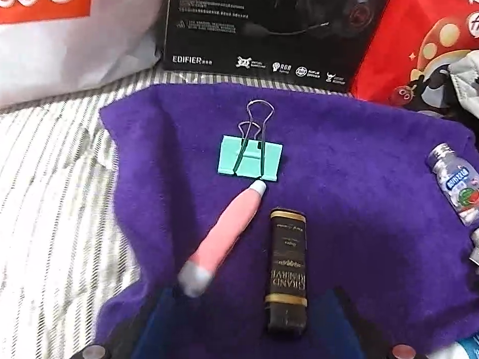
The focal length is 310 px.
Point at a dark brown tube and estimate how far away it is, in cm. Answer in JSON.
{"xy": [288, 270], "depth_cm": 17.0}
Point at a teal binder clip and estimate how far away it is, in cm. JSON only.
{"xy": [251, 159], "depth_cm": 21.1}
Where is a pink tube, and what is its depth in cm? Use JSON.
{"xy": [226, 232], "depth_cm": 17.4}
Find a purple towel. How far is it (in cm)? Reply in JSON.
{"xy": [355, 184], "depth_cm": 23.6}
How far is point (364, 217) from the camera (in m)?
0.22
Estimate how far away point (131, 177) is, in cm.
16.1
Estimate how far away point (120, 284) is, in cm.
16.1
